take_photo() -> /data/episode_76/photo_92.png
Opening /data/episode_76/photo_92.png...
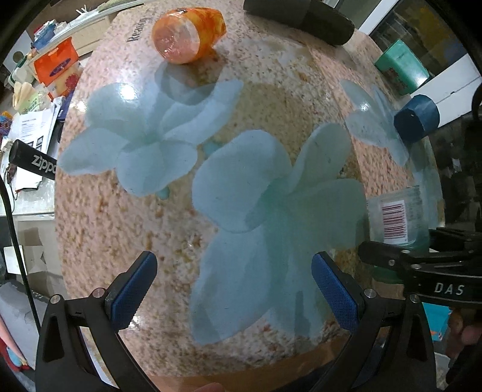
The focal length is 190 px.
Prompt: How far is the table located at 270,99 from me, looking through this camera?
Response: About 16.3 cm from the camera.

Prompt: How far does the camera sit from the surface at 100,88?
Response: That's 13.9 cm.

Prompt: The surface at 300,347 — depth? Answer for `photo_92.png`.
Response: Somewhere near 13.6 cm.

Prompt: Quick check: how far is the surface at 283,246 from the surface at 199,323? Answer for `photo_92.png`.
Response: That's roughly 9.7 cm.

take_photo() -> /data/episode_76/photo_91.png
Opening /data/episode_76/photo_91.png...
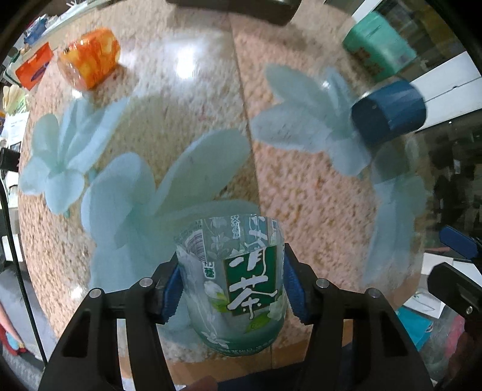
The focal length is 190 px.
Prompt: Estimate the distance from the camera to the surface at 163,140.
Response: I'd estimate 14.7 cm.

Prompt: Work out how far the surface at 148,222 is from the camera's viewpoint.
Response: The camera is 14.4 cm from the surface at 148,222.

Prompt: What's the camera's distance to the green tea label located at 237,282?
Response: The green tea label located at 237,282 sits about 7.0 cm away.

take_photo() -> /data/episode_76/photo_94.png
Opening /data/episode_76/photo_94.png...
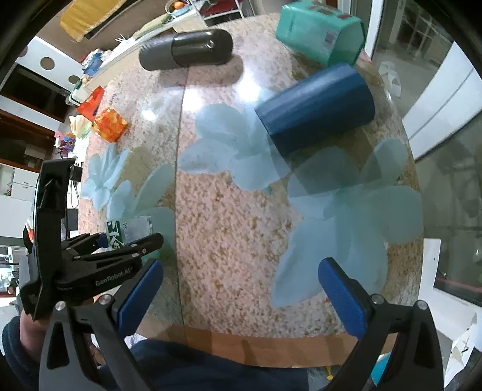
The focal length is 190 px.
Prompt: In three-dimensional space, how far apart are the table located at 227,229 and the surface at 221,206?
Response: It comes to 2.9 cm.

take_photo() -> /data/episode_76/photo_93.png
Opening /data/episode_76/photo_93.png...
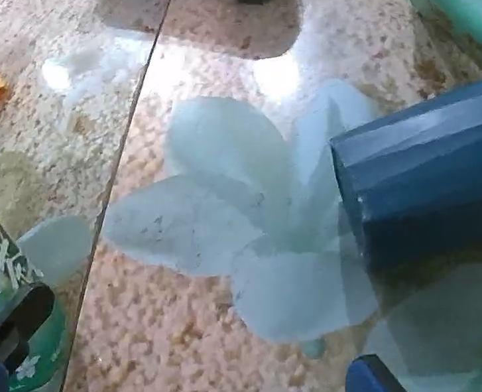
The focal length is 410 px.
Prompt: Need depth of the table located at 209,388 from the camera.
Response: Close to 17.2 cm.

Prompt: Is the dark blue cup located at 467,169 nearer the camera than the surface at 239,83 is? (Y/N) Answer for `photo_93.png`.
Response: Y

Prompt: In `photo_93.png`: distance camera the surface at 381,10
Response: The camera is 25.6 cm from the surface at 381,10.

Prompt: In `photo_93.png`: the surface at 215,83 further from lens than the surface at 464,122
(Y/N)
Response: Y

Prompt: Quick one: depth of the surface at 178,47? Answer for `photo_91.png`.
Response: Its depth is about 15.0 cm.

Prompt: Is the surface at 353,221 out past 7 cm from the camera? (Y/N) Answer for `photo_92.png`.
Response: Y

